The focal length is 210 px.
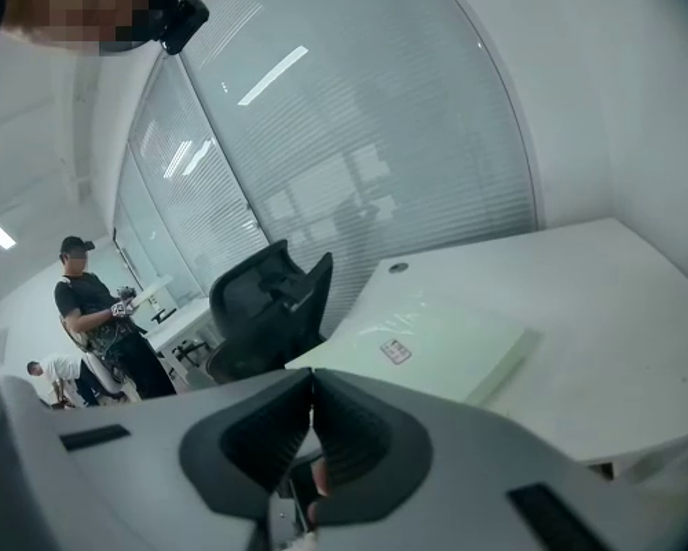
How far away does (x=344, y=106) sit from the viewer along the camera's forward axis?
0.55 m

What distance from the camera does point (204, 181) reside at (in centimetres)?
91.2

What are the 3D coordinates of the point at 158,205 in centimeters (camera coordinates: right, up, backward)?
(-147.8, 55.9, -121.6)

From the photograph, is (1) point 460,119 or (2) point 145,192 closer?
(1) point 460,119

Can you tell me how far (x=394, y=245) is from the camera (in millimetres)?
758

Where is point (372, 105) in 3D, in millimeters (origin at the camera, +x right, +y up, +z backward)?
(103, 520, -528)

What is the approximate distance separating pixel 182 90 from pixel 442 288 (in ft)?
4.88

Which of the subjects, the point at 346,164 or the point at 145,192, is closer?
the point at 346,164

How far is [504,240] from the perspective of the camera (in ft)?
1.78

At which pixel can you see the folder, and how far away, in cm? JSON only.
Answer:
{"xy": [423, 347], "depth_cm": 29.6}

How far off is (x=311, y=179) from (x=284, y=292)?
1.581ft

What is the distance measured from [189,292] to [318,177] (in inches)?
71.71

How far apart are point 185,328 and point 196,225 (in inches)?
27.03

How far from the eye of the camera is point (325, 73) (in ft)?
1.66

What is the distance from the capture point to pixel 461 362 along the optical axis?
24.6cm

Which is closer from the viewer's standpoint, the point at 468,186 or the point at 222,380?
the point at 222,380

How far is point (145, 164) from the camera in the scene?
1043mm

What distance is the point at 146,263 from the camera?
6.410 ft
